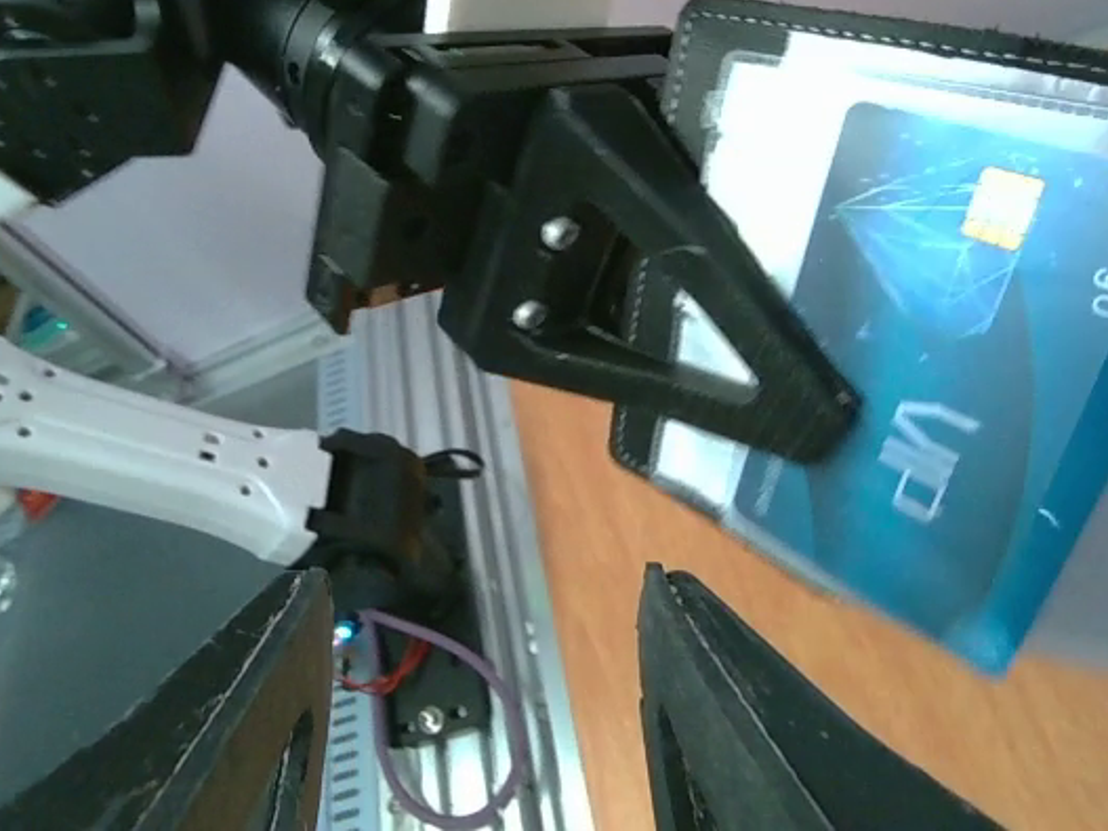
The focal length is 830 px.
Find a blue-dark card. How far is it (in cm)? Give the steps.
Position in the image: (978, 285)
Edges: (896, 615), (1032, 144)
Apparent size = sqrt((1032 - 896)^2 + (615 - 144)^2) = 490 px
Real size: about 8.2 cm
Depth = focal length * real size / apparent size = 830 * 8.2 / 490 = 13.9 cm
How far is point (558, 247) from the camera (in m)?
0.17
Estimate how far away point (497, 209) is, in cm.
16.9
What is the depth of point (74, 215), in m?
0.69
